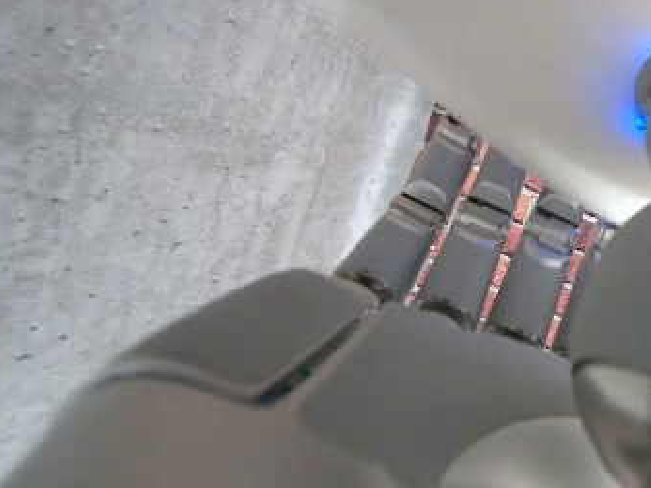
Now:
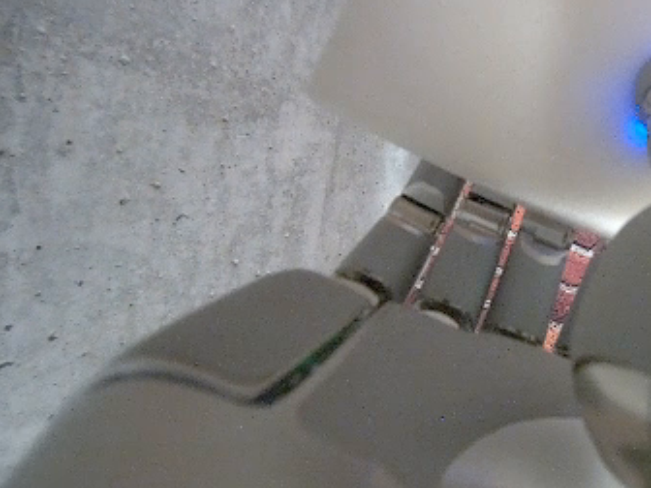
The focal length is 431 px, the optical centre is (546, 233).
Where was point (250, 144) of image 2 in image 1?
[245, 185]
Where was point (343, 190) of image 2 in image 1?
[318, 218]
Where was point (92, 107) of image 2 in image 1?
[126, 164]
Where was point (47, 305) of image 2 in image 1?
[65, 312]
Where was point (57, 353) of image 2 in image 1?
[64, 349]
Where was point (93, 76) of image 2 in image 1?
[132, 142]
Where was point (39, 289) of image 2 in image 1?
[61, 300]
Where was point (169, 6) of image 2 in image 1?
[198, 86]
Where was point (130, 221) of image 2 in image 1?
[138, 248]
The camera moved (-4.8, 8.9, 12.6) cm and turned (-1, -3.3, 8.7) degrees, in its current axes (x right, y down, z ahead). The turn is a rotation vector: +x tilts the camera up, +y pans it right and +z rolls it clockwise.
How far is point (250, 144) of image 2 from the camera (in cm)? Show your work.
Same point in image 1: (245, 185)
Lens distortion: small, but non-square pixels can throw off triangulation
Estimated depth ≈ 52.4 cm
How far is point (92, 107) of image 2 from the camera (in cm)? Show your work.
Same point in image 1: (126, 164)
Lens distortion: small, but non-square pixels can throw off triangulation
Estimated depth ≈ 36.3 cm
